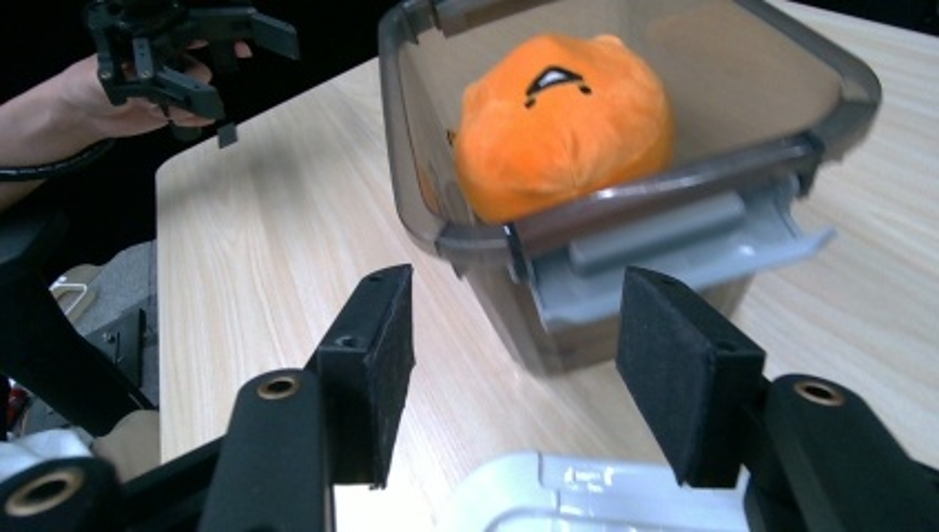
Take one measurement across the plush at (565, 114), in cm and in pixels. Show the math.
Real size ~ 11.0 cm
Edges: (456, 151), (661, 82)
Apparent size = sqrt((661 - 456)**2 + (151 - 82)**2) = 216 px
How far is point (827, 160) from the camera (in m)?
0.144
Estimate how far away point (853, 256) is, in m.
0.257
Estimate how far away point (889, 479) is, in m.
0.051
